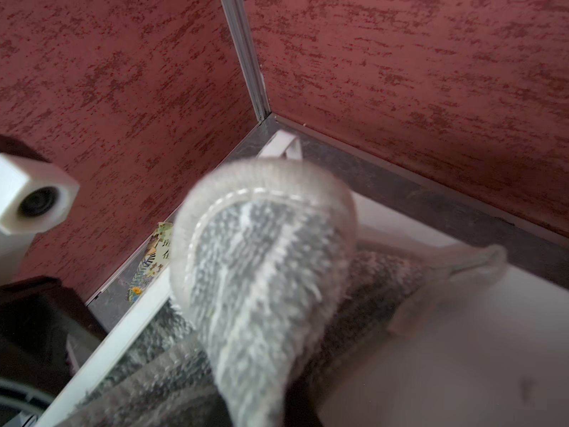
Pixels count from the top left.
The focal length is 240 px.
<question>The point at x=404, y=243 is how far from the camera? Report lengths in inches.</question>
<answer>around 4.7in</answer>
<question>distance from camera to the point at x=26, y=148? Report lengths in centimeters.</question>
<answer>around 11.5cm</answer>
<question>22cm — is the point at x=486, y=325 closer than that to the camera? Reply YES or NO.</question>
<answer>YES</answer>
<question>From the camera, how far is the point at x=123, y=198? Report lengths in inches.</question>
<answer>around 20.5in</answer>
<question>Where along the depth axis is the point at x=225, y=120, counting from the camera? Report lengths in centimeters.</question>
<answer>around 65.0cm</answer>
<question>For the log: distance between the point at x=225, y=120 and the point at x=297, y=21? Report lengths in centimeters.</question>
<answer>around 28.7cm</answer>
